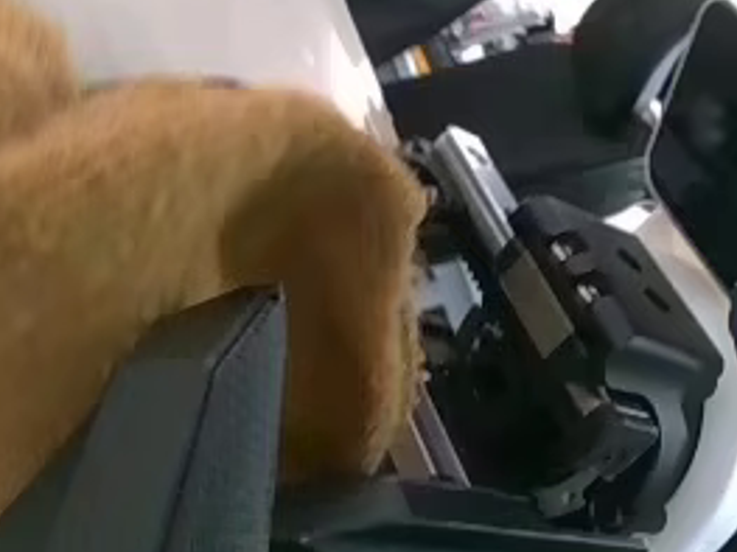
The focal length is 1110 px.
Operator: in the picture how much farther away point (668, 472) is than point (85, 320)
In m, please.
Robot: Just about 0.096 m.
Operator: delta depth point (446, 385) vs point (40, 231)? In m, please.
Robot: That's about 0.105 m.
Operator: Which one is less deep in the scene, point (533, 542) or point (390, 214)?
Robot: Point (390, 214), it seems.
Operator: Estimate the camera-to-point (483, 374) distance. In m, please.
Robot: I'd estimate 0.181 m.
